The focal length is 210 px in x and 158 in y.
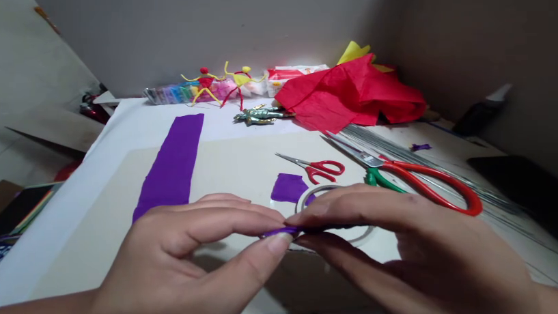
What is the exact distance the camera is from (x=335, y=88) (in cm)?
43.2

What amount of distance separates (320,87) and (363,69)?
9.1 cm

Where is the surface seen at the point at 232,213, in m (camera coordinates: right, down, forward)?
(-0.027, 0.042, 0.131)

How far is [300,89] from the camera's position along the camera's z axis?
43.7 centimetres

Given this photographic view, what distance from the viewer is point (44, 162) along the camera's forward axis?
3.743ft

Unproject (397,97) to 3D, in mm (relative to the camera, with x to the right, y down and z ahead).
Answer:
(209, -141, 378)

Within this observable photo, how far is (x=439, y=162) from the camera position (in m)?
0.34

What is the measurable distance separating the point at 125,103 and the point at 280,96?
44.3cm

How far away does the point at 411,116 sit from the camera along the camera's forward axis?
0.38 m

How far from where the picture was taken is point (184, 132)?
0.41m

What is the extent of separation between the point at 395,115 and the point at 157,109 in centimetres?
52.5

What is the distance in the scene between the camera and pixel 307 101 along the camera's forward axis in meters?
0.44

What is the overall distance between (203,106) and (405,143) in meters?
0.44

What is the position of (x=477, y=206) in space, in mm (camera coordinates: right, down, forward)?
(223, 71, 281)

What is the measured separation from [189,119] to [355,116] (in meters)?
0.35

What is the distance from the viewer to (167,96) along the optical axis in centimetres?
49.4

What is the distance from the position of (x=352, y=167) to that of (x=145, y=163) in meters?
0.36

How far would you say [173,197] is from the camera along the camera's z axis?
0.961ft
